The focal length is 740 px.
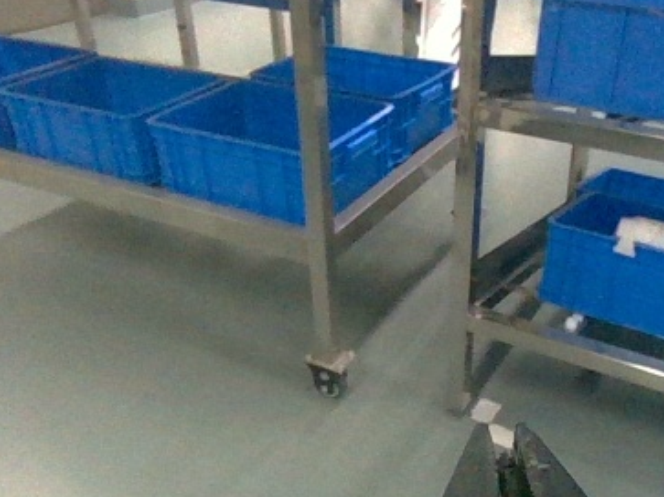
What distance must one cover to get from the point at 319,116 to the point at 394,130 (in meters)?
0.413

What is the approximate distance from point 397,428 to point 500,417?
0.713ft

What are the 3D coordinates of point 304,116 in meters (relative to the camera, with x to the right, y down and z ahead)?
(-0.043, -0.226, 1.295)

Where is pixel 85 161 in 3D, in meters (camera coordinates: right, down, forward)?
(-0.545, -0.193, 1.761)

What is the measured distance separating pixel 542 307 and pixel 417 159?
459 millimetres

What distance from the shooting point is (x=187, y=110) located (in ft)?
5.631

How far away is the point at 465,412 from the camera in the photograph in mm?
1535

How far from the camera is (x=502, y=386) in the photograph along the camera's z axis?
5.244 ft

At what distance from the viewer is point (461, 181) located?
126.3 centimetres

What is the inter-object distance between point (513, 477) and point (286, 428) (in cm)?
149.9

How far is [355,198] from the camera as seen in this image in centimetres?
155.2

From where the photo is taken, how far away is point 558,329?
1.381m

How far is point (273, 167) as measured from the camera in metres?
1.452

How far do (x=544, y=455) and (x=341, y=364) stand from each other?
4.846ft

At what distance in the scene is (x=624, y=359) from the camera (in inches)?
48.59

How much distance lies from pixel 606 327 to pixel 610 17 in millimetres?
606

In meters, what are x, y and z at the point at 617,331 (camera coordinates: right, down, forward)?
(0.556, 0.164, 1.384)

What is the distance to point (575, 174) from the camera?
1.864 meters
